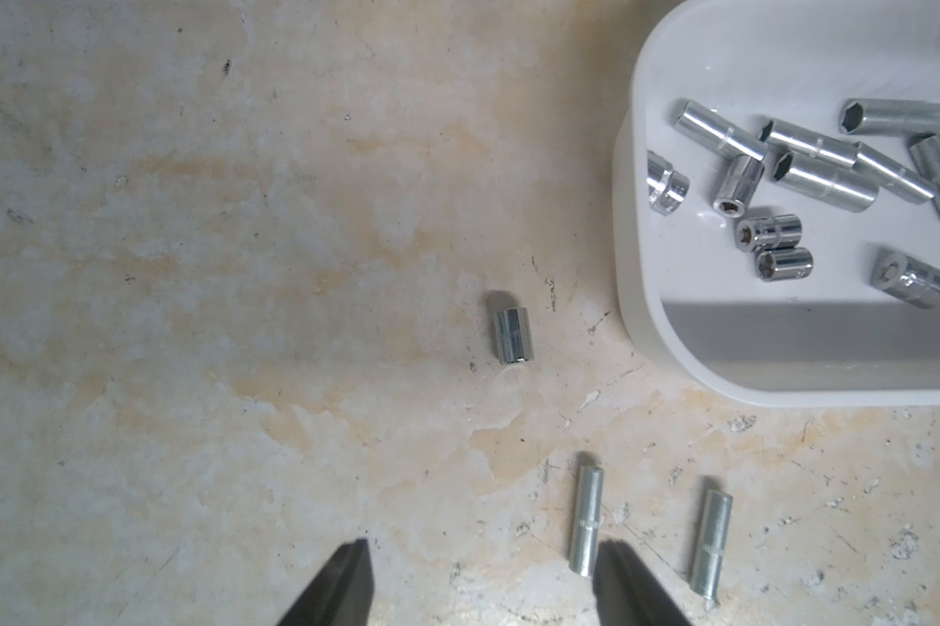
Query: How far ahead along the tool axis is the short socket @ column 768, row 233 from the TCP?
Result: 16.4 cm
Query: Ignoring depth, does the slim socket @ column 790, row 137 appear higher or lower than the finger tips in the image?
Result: higher
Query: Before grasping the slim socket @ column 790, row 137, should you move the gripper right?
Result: yes
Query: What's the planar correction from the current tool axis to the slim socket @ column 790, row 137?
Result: 16.1 cm right / 6.0 cm up
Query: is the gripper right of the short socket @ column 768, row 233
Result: no
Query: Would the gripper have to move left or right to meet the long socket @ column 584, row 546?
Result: right
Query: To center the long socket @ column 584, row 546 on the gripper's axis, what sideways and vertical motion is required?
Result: 4.4 cm right / 10.5 cm down
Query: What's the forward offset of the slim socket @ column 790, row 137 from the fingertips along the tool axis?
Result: 19.1 cm
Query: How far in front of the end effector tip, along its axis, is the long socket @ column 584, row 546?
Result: 8.3 cm
